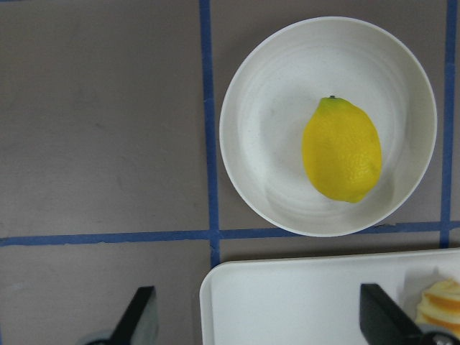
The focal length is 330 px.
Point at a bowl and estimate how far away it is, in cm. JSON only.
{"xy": [343, 57], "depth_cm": 31.4}
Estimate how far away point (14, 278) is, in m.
0.349
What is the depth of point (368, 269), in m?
0.347
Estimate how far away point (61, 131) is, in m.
0.328
